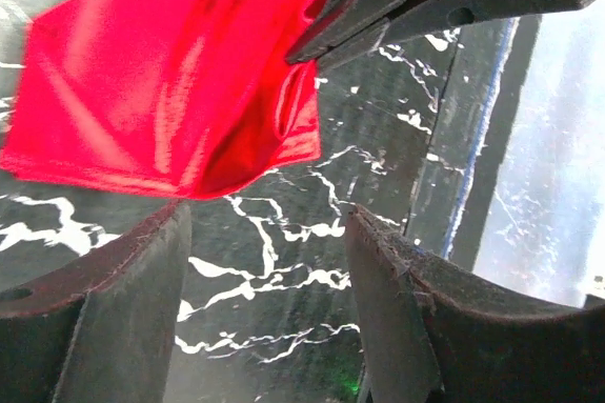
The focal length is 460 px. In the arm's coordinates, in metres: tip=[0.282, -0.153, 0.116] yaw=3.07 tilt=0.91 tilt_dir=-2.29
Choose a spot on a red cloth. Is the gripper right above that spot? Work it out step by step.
Red cloth: pixel (164, 105)
Where the gripper would land: (152, 164)
Gap right in the picture: about 0.010 m
Gap up in the picture: about 0.028 m
Picture right, in the arm's axes = (cos(yaw), sin(yaw)) = (cos(3.07), sin(3.07)) = (-0.997, 0.072)
Picture up, in the arm's axes = (-sin(yaw), cos(yaw)) = (-0.072, -0.997)
Move = gap right * picture right + gap up * picture up = 0.010 * (-0.997, 0.072) + 0.028 * (-0.072, -0.997) = (-0.012, -0.027) m
Target = tip + move = (0.282, -0.153) + (-0.012, -0.027) = (0.270, -0.180) m
Distance to move = sqrt((-0.012)^2 + (-0.027)^2) = 0.030 m
Lined up (within 0.02 m)? 0.030 >= 0.02, so no
